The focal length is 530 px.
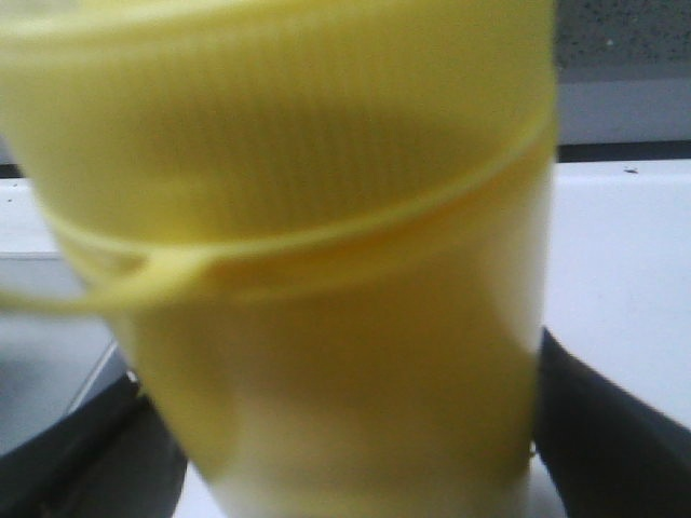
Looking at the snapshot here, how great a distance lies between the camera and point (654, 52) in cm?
25.3

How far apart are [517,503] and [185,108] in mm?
131

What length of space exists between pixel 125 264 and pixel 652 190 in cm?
25.5

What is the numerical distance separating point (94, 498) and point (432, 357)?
0.059 metres

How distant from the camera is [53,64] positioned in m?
0.161

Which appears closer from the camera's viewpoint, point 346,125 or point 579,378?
point 579,378

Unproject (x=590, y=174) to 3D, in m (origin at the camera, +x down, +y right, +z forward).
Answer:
(-0.040, 0.136, 0.294)

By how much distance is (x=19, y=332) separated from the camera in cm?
20.5

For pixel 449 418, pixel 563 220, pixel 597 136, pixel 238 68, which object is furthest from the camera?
pixel 597 136

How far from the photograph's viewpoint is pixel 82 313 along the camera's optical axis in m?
0.209

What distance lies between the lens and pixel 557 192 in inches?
11.26

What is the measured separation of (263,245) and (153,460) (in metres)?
0.054

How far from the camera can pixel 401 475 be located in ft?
0.314

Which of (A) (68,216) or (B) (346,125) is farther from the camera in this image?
(A) (68,216)

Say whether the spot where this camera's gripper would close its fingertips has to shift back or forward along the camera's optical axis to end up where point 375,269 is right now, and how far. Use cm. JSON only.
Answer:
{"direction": "forward", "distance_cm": 2.3}

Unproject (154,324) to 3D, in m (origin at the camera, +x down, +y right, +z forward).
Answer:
(0.015, -0.035, 0.101)

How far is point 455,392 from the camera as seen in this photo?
3.88 inches

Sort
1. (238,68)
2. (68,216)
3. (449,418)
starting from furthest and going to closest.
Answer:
1. (68,216)
2. (238,68)
3. (449,418)

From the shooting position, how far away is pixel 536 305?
0.734ft

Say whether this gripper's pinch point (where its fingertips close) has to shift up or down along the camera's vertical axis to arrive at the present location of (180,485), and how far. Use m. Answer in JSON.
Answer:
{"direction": "down", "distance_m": 0.039}

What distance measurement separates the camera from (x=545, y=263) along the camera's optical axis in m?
0.246

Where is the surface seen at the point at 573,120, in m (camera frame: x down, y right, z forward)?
(-0.070, 0.128, 0.296)

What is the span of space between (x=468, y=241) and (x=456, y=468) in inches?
6.30

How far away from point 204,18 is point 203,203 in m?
0.048

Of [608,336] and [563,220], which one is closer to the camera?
[608,336]

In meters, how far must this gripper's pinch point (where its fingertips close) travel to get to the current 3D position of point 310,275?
0.028

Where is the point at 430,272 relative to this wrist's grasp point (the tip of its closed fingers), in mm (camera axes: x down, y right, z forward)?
(-22, 30, 81)
